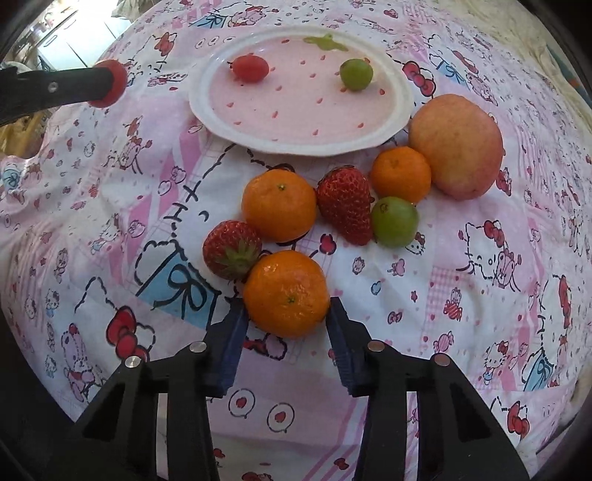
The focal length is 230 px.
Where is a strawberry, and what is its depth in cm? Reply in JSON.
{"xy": [344, 191], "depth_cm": 12.4}
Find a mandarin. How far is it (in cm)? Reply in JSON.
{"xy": [286, 294], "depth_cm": 10.0}
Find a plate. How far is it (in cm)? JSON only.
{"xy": [300, 111], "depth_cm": 17.2}
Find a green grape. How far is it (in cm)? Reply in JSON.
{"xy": [356, 74], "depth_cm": 15.4}
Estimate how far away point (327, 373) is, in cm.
11.1
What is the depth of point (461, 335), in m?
0.111
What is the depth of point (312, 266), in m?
0.110
